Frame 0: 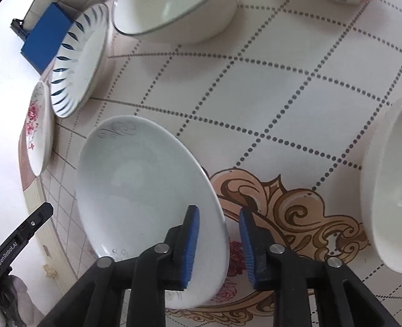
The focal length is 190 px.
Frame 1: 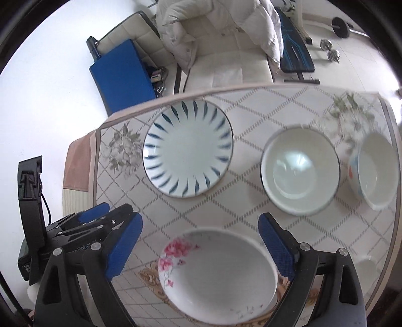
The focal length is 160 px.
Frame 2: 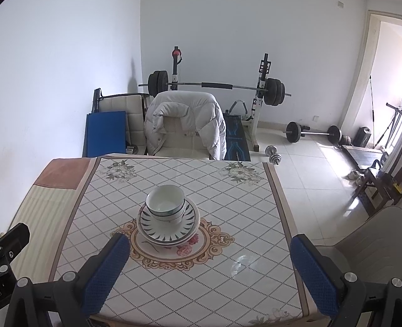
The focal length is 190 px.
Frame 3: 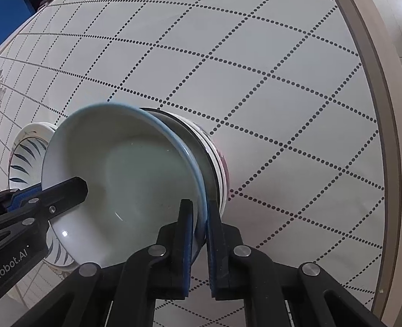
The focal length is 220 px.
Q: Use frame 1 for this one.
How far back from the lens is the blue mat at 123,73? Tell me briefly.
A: The blue mat at 123,73 sits about 25.2 inches away.
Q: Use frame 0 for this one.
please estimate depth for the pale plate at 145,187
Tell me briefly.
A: I'd estimate 6.9 inches.
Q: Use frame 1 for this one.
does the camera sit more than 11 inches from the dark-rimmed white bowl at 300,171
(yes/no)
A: No.
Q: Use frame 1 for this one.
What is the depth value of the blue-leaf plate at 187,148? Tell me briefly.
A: That's 11.4 inches.
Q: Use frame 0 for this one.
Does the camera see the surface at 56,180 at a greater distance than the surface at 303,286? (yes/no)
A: Yes.
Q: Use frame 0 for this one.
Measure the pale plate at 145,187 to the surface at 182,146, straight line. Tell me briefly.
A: Around 2.6 inches, point to point.
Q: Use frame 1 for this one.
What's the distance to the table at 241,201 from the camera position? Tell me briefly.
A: About 9.5 inches from the camera.
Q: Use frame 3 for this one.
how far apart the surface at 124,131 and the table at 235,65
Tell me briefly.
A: roughly 4.6 inches
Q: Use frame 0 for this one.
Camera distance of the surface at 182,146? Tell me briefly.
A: Estimated at 5.2 inches.
